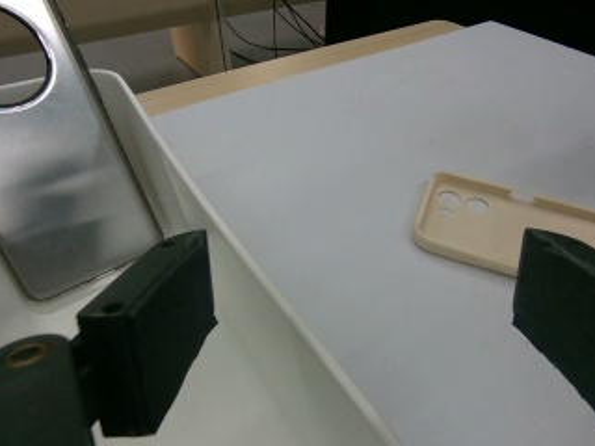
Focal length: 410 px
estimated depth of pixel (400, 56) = 0.507 m
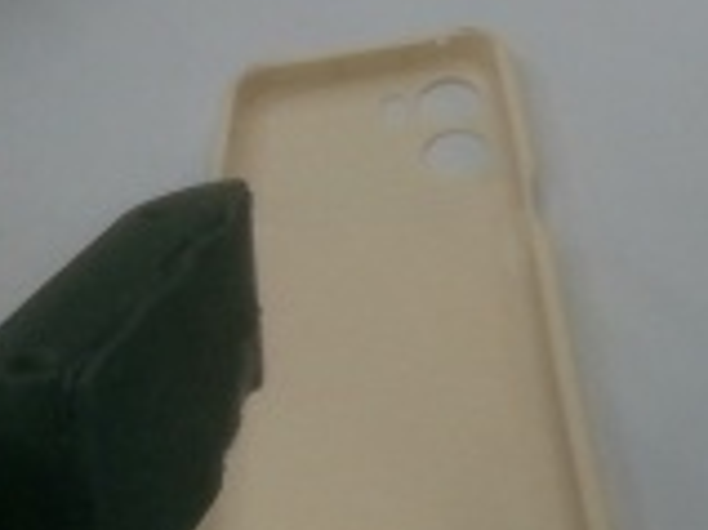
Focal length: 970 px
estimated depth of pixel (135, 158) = 0.283 m
